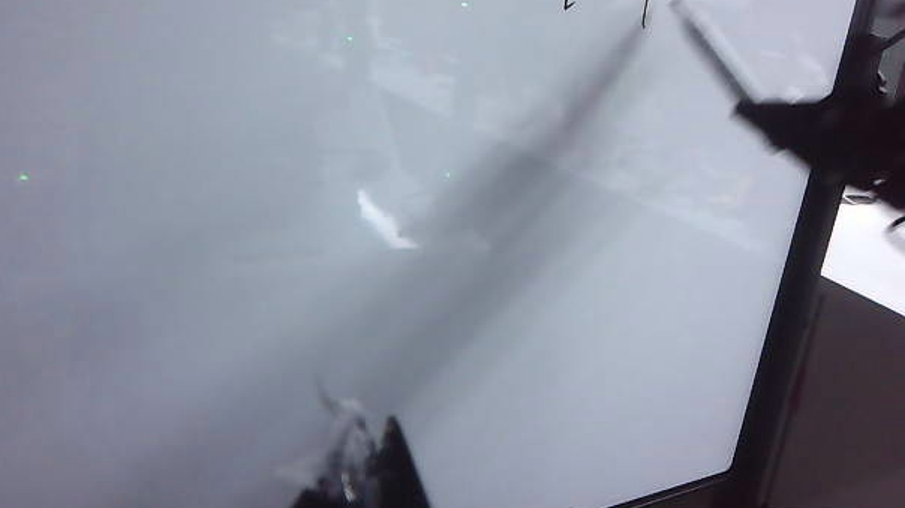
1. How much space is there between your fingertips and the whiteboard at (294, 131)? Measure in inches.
12.5
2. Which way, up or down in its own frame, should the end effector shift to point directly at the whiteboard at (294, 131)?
down
